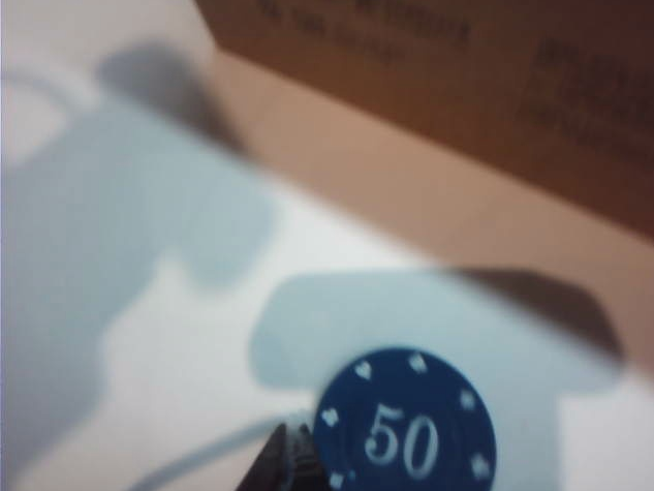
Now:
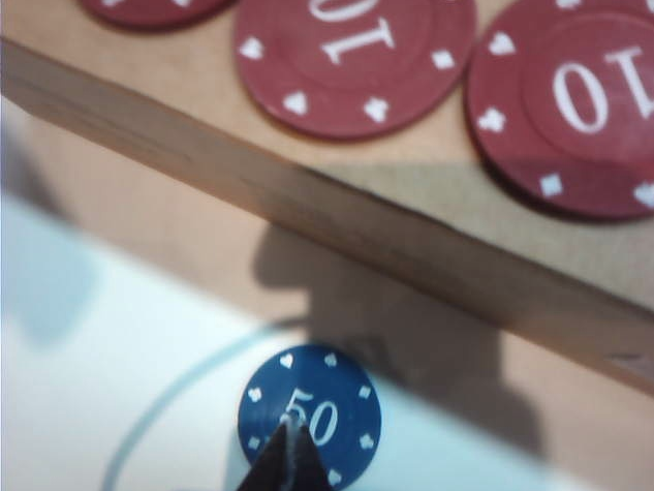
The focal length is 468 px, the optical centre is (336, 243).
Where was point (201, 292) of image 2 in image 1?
[381, 237]
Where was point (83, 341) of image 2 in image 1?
[233, 286]
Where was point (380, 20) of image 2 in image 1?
out of view
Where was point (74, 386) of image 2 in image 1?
[219, 337]
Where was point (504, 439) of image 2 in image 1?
out of view
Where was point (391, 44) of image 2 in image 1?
out of view
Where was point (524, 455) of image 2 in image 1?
out of view
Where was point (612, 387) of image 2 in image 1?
out of view
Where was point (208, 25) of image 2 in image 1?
out of view
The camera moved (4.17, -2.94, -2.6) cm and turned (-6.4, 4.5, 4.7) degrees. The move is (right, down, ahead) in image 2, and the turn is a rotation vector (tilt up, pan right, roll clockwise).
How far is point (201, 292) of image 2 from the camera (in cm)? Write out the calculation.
Match in image 1: (381, 237)
Lens distortion: small
With the camera's turn undone = (381, 237) rotated by (6.4, -4.5, -4.7) degrees = (342, 182)
Parallax in x = 342 - 201 = 141 px
Pixels from centre = 342 - 336 = 6 px
Depth = (focal length * move right - pixels from centre * move ahead) / parallax = (468 * 4.17 - 6 * (-2.6)) / 141 = (1951.56 - (-15.6)) / 141 = 1967.16 / 141 = 14.0 cm
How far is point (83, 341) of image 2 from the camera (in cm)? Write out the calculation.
Match in image 1: (233, 286)
Lens distortion: small
With the camera's turn undone = (233, 286) rotated by (6.4, -4.5, -4.7) degrees = (196, 244)
Parallax in x = 196 - 83 = 113 px
Pixels from centre = 196 - 336 = -140 px
Depth = (focal length * move right - pixels from centre * move ahead) / parallax = (468 * 4.17 - (-140) * (-2.6)) / 113 = (1951.56 - 364) / 113 = 1587.56 / 113 = 14.0 cm
